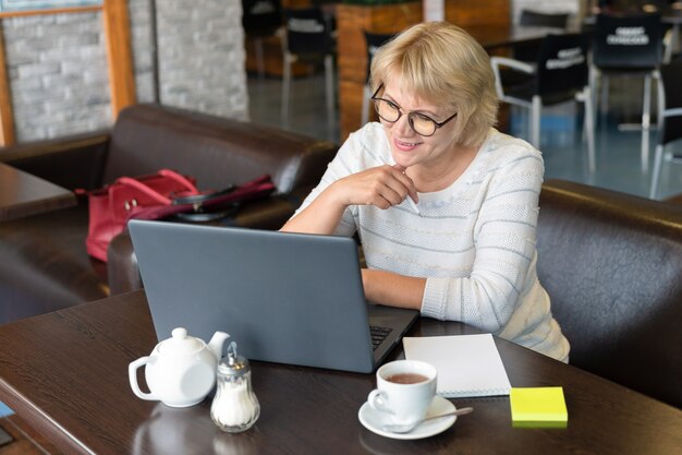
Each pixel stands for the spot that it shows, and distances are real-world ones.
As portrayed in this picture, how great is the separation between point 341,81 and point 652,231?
5.00 metres

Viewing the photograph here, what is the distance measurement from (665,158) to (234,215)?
3802 millimetres

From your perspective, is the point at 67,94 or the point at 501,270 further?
the point at 67,94

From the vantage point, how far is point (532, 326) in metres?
1.89

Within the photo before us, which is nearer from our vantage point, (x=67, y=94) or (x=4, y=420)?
(x=4, y=420)

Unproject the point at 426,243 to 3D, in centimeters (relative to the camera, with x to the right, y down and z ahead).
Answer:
(17, 3, 191)

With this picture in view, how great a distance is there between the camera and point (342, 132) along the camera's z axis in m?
6.95

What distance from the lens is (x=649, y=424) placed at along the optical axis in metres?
1.34

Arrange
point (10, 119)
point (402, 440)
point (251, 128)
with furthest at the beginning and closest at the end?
point (10, 119), point (251, 128), point (402, 440)

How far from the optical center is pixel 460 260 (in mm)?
1873

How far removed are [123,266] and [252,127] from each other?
1.01m

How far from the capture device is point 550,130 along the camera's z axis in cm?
717

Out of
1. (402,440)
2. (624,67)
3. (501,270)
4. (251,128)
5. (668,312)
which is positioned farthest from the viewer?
(624,67)

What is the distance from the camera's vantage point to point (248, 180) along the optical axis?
3348 mm

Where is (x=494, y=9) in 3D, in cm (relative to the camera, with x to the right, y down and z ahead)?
(116, -166, 725)

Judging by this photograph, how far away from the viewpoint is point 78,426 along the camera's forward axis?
1.40m

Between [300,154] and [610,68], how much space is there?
12.7ft

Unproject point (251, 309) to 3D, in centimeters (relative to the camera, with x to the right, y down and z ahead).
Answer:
(-14, 13, 151)

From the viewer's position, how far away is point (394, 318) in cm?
171

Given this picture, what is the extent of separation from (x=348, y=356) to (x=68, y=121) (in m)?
3.22

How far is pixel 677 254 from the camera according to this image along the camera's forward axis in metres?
2.07

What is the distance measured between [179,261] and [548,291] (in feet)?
3.71

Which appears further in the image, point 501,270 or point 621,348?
point 621,348
